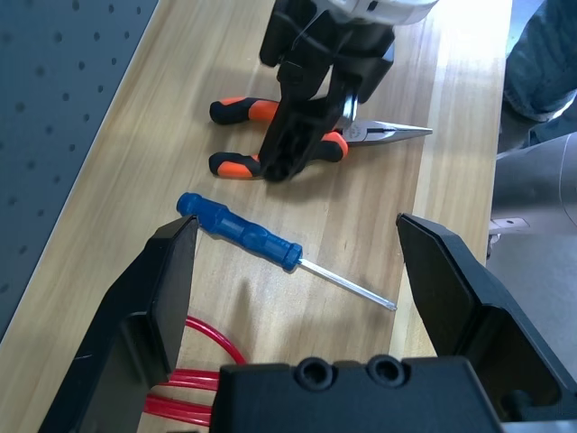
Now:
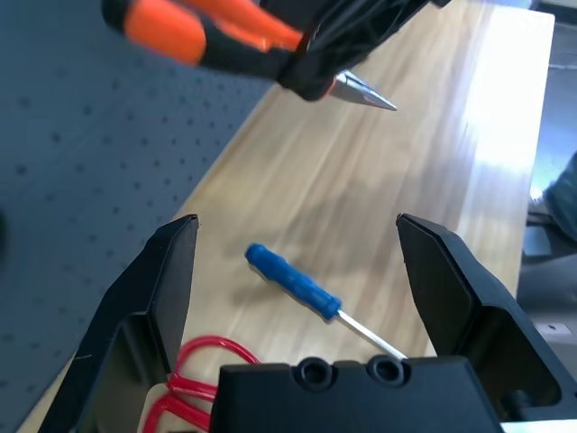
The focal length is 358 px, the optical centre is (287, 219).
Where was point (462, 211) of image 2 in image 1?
[430, 114]
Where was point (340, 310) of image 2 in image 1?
[302, 258]
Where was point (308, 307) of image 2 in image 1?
[264, 258]
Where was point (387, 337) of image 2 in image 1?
[358, 278]
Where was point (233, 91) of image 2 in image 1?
out of view
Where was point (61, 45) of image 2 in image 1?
out of view
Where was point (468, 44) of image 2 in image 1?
out of view
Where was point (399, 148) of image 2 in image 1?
hidden
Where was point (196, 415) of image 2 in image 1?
[155, 404]
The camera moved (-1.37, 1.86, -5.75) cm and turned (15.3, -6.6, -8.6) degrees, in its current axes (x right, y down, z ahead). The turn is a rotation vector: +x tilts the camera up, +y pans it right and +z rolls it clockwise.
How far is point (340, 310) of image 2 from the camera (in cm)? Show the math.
In image 1: (302, 258)
Lens distortion: small
With the camera's turn undone = (302, 258) rotated by (-15.3, 6.6, 8.6) degrees = (332, 366)
Parallax in y = 366 - 310 = 56 px
Pixels from centre = 366 - 219 = 147 px
Depth = (focal length * move down - pixels from centre * move ahead) / parallax = (358 * 1.86 - 147 * (-5.75)) / 56 = (665.88 - (-845.25)) / 56 = 1511.13 / 56 = 27.0 cm
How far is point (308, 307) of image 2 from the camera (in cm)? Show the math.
In image 1: (264, 258)
Lens distortion: small
With the camera's turn undone = (264, 258) rotated by (-15.3, 6.6, 8.6) degrees = (292, 359)
Parallax in y = 359 - 307 = 52 px
Pixels from centre = 359 - 219 = 140 px
Depth = (focal length * move down - pixels from centre * move ahead) / parallax = (358 * 1.86 - 140 * (-5.75)) / 52 = (665.88 - (-805)) / 52 = 1470.88 / 52 = 28.3 cm
